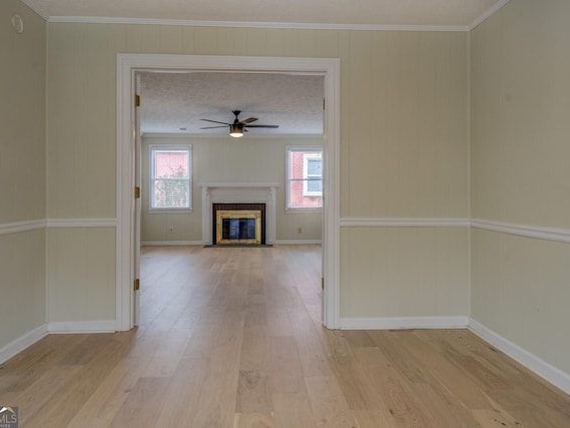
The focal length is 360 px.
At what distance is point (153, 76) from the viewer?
4.31 metres

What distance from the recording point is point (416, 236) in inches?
117

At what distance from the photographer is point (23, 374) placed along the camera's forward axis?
2.10 metres

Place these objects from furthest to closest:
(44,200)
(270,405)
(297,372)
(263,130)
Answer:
(263,130) > (44,200) > (297,372) > (270,405)

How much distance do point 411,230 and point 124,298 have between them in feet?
7.78

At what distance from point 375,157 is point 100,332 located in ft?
8.48

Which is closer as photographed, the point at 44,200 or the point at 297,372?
the point at 297,372

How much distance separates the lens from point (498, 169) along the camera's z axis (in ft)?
8.61

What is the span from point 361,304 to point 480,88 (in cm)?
192

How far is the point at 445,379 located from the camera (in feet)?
6.98

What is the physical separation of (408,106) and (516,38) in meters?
0.80

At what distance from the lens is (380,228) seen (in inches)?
117

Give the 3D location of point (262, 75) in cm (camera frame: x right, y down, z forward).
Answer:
(-27, -167, 435)

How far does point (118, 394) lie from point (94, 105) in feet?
6.89

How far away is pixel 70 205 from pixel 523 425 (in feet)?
10.4

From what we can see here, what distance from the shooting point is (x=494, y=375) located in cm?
219

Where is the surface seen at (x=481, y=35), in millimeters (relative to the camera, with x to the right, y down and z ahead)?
(1498, -1363, 2794)

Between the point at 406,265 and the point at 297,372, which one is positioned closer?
the point at 297,372

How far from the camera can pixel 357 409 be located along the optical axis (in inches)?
70.9

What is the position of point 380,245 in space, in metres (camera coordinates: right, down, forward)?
(0.78, 0.25, 2.96)

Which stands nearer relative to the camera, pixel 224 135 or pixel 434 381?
pixel 434 381

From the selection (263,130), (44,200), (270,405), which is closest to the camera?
(270,405)

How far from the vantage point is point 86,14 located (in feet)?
8.78
